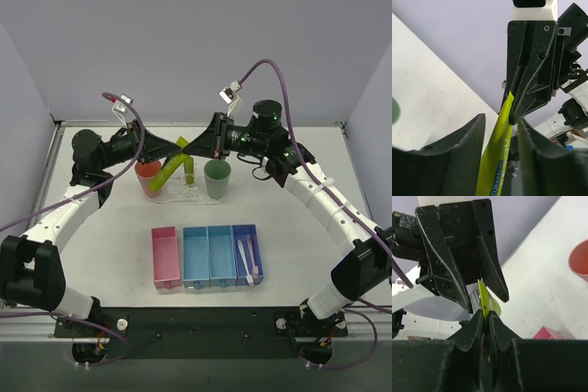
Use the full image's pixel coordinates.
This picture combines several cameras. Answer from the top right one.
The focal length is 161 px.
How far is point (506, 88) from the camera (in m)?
0.174
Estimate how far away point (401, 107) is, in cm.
47.7
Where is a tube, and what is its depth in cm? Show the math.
Location: (496, 163)
Endpoints: (488, 142), (509, 146)
Size in the image = sqrt((509 - 488)^2 + (146 - 142)^2) = 21 px
True size ≈ 2.0 cm
Depth = focal length * true size / size in the image = 161 * 2.0 / 21 = 15.3 cm
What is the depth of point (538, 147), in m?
0.076
